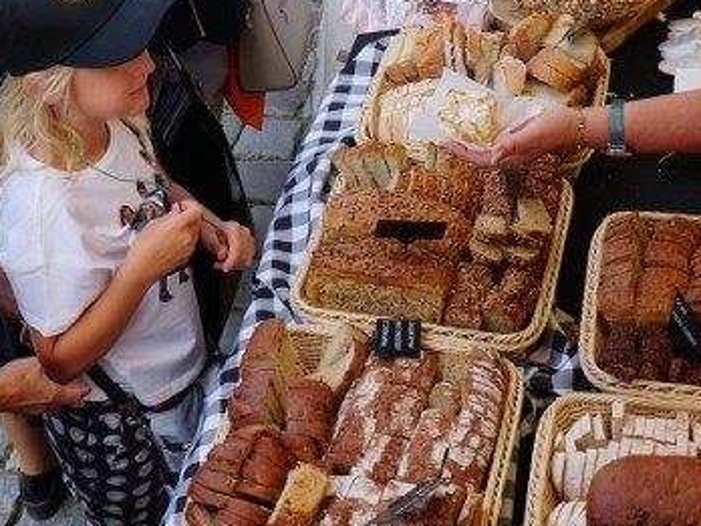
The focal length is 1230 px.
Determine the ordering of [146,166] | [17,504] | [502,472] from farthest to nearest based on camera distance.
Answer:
[17,504]
[146,166]
[502,472]

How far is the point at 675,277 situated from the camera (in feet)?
7.49

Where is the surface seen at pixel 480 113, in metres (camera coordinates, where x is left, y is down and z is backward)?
(-0.28, -0.32, -2.60)

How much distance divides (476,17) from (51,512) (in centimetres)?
177

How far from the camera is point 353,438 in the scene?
2.09m

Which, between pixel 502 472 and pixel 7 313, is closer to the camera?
pixel 502 472

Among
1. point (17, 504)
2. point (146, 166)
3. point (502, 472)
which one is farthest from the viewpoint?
point (17, 504)

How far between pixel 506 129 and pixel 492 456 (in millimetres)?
776

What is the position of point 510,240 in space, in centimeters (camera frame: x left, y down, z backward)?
(-32, -4, -245)

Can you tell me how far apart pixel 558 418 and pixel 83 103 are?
1.01 meters

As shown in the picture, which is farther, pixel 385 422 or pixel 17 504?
pixel 17 504

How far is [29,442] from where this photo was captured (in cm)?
337

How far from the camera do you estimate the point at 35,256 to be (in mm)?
2266

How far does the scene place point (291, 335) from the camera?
2.36m

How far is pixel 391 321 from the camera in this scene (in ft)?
7.51

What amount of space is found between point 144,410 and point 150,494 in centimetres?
22

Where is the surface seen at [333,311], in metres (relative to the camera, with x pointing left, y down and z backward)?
(0.03, 0.09, -2.40)

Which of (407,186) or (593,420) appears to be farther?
(407,186)

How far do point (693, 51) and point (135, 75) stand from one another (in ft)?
4.97

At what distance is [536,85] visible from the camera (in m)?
2.81

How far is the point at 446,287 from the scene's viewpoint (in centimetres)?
237

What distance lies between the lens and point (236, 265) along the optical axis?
260cm

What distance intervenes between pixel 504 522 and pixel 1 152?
3.69ft
